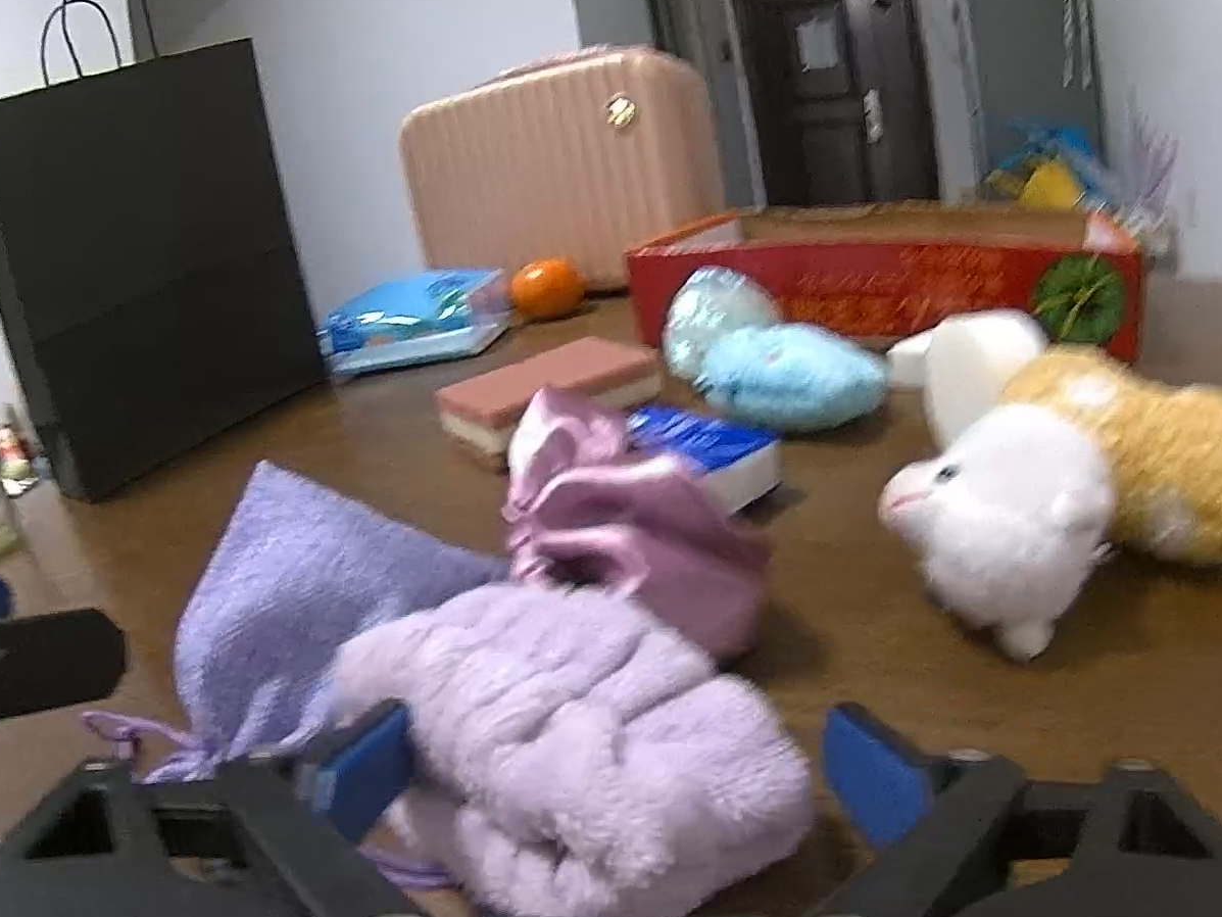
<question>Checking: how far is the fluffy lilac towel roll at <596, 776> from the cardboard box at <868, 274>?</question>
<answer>15.2 in</answer>
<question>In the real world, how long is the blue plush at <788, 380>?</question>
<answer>3.5 in</answer>
